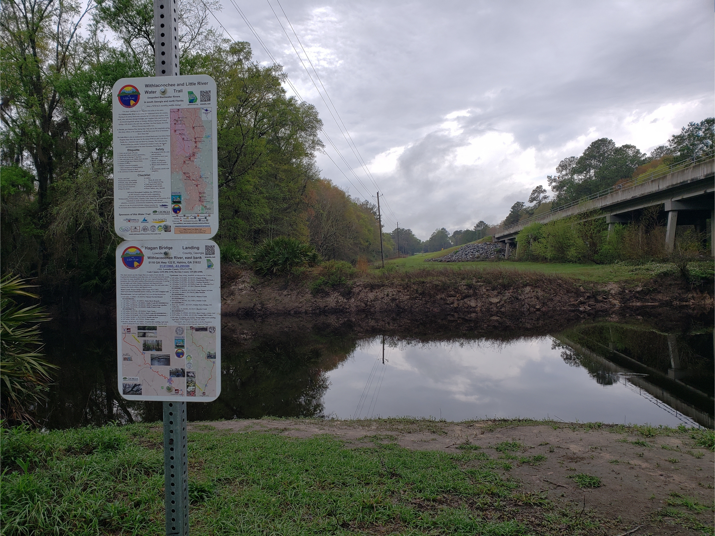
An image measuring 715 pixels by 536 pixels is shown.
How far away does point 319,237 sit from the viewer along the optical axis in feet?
138

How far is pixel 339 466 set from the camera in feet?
13.7

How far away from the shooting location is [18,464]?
345cm

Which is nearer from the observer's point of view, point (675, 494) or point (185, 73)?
point (675, 494)

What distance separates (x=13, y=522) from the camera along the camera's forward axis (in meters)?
2.61

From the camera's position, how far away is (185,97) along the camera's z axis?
193 cm

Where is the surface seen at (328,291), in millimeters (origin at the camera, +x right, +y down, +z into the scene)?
(-1693, 1385, 22797)

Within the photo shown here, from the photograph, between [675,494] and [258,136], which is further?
[258,136]

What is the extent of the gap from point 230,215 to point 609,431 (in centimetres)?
2666

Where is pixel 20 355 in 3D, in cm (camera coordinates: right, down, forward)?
(-472, 123, 550)

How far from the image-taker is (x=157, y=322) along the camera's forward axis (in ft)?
6.38

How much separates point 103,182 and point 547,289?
77.2ft

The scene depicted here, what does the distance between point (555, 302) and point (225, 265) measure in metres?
19.0

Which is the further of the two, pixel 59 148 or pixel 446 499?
pixel 59 148

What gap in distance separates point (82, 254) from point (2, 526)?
2498 centimetres

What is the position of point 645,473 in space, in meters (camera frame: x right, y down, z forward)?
(3.08, 2.19, 4.20)

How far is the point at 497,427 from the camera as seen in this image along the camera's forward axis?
664 cm

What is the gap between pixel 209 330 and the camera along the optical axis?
75.8 inches

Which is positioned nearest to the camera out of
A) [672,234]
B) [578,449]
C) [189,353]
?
[189,353]

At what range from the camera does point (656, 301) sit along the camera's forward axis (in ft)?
66.0

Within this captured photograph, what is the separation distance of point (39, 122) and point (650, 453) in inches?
1081

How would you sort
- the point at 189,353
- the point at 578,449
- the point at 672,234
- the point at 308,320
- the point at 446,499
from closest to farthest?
the point at 189,353
the point at 446,499
the point at 578,449
the point at 308,320
the point at 672,234

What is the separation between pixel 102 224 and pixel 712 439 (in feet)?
75.4
